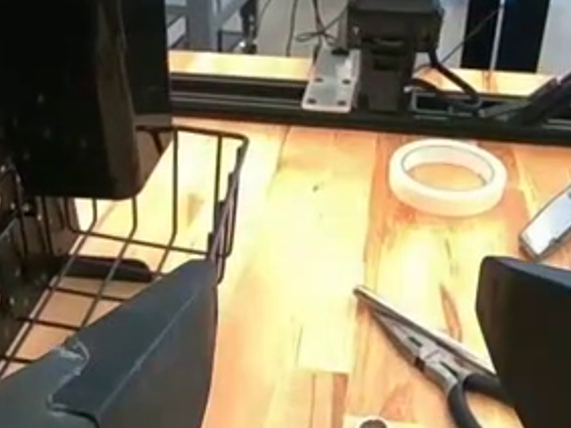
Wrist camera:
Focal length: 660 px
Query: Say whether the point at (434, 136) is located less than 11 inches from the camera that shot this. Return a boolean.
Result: False
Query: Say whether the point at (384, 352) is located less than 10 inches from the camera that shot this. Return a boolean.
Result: False
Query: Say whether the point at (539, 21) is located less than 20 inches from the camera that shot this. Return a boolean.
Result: False
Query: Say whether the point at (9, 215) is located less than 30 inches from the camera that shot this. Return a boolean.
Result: True
